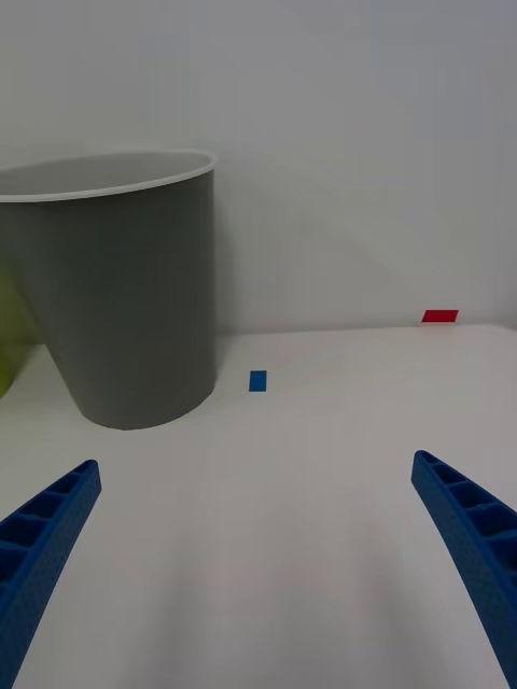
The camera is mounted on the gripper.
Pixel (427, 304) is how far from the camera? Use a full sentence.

In camera coordinates, pixel (427, 304) has a depth of 56.1 cm.

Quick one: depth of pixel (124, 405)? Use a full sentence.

The camera sees pixel (124, 405) at a depth of 40.0 cm.

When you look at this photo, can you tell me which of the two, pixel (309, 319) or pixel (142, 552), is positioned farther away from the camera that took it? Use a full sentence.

Between pixel (309, 319) and pixel (142, 552), the one lying at greater depth is pixel (309, 319).

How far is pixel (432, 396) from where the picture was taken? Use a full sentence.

Pixel (432, 396) has a depth from the camera of 44.3 cm.

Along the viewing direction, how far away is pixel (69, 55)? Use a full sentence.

From the viewpoint of this photo, pixel (69, 55) is 39.3 cm away.

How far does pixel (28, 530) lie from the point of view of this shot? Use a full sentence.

The estimated depth of pixel (28, 530) from the camera is 11.5 cm.

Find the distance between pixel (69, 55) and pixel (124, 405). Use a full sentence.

Pixel (69, 55) and pixel (124, 405) are 33.4 cm apart.

